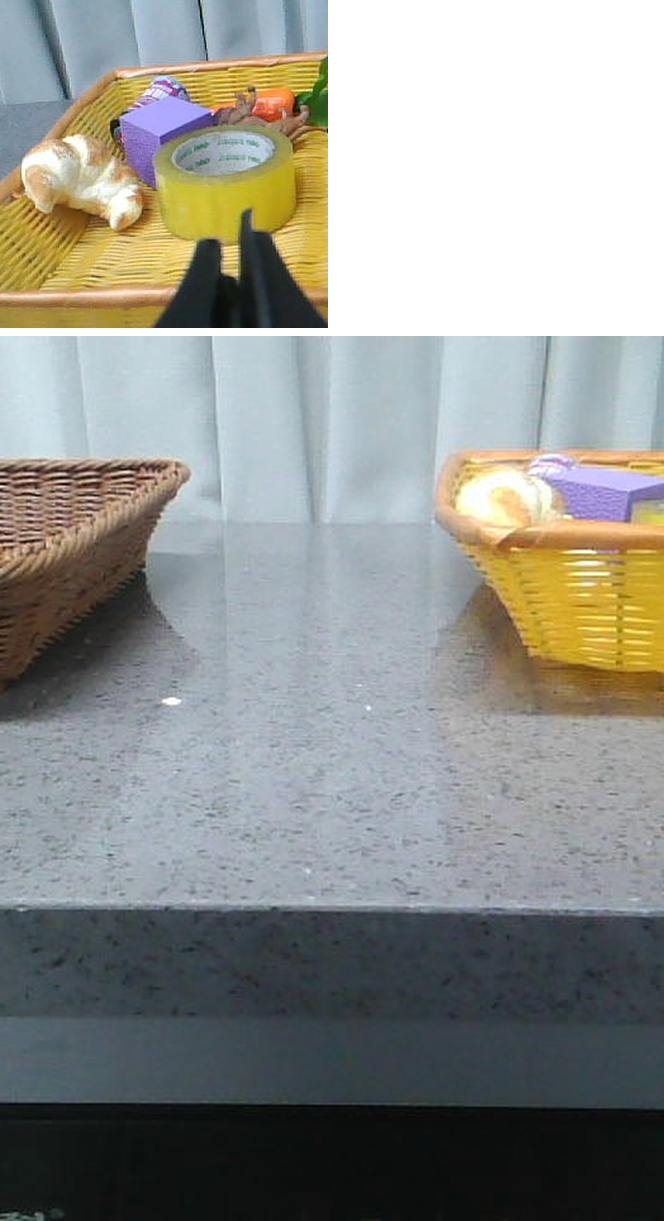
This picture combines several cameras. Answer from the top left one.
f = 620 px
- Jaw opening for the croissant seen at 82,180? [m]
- roughly 0.06 m
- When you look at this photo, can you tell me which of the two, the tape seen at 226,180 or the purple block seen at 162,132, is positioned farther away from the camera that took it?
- the purple block
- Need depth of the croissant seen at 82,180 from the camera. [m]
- roughly 0.49 m
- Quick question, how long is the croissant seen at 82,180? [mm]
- roughly 94 mm
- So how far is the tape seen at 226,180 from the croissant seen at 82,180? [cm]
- roughly 12 cm
